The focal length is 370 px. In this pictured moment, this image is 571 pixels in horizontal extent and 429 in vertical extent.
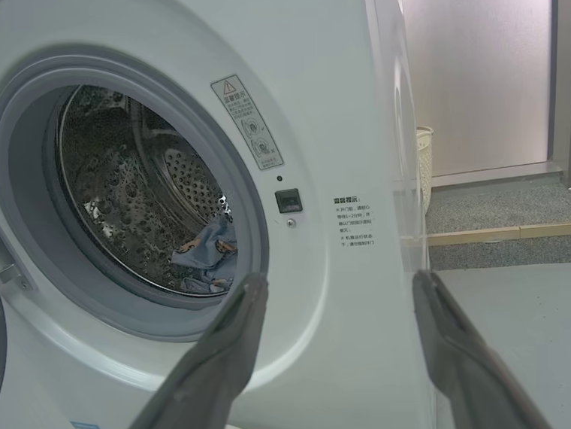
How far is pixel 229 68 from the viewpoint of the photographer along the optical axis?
313mm

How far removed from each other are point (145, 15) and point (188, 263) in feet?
1.07

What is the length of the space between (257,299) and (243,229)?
0.912ft

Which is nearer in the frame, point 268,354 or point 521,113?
point 268,354

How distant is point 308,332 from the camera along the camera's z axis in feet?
1.29

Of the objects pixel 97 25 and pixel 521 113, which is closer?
pixel 97 25

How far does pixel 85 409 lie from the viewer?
60.8cm

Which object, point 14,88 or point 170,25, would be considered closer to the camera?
point 170,25

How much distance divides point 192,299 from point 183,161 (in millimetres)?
354

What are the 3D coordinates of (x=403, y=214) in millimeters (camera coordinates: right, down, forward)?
(108, 0, 332)

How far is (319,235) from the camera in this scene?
0.35 m

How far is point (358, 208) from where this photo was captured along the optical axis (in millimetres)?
309

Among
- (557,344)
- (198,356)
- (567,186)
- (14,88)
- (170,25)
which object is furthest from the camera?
(567,186)

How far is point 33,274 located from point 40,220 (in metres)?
0.08

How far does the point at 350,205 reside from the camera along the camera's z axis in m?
0.31

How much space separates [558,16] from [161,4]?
3.646 ft

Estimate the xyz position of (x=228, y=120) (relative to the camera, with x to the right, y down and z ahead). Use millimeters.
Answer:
(-49, -81, 334)

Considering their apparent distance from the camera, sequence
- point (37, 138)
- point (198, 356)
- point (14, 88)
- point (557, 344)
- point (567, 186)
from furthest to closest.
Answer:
point (567, 186) → point (557, 344) → point (37, 138) → point (14, 88) → point (198, 356)

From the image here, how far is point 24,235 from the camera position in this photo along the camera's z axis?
490mm

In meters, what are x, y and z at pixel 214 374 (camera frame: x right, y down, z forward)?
(-0.014, 0.032, 0.076)

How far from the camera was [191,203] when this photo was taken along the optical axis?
0.85 meters

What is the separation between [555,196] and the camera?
0.97 metres

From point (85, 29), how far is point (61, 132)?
8.09 inches
